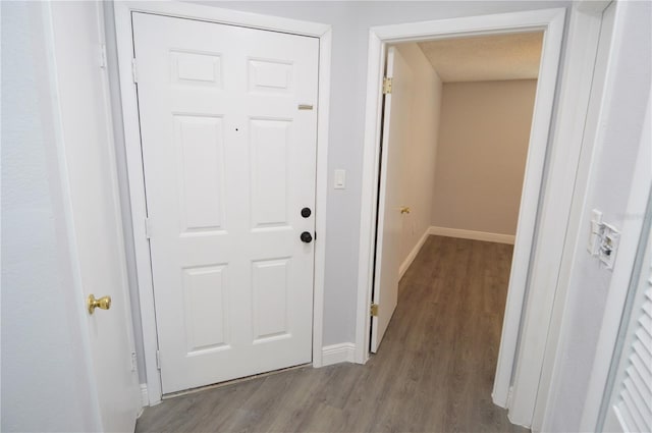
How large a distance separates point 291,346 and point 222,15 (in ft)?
5.97

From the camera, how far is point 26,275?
2.83ft

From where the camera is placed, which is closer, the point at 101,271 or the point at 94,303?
the point at 94,303

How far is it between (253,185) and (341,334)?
111cm

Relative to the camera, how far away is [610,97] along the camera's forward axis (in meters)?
0.96

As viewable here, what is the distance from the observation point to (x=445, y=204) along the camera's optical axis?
5395 mm

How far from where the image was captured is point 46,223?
869 mm

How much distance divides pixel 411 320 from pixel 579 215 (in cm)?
161

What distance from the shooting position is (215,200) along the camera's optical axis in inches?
68.6

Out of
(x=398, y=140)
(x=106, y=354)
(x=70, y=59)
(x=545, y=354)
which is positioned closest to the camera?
(x=70, y=59)

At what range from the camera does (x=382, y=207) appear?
2121mm

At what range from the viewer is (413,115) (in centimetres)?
309

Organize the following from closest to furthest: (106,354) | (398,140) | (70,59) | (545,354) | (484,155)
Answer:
1. (70,59)
2. (106,354)
3. (545,354)
4. (398,140)
5. (484,155)

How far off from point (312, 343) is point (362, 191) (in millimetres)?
1004

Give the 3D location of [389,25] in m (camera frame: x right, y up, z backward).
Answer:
(0.33, 0.99, -1.78)

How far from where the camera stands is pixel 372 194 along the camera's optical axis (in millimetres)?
2010

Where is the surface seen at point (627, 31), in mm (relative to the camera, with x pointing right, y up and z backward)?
(785, 483, -893)

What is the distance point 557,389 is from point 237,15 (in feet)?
6.52

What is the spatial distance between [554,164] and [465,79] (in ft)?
12.5

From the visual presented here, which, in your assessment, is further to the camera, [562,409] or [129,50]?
[129,50]

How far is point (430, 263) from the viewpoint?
4152 mm

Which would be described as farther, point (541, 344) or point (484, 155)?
point (484, 155)

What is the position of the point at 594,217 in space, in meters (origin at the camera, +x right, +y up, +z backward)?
(0.80, 0.00, -1.02)
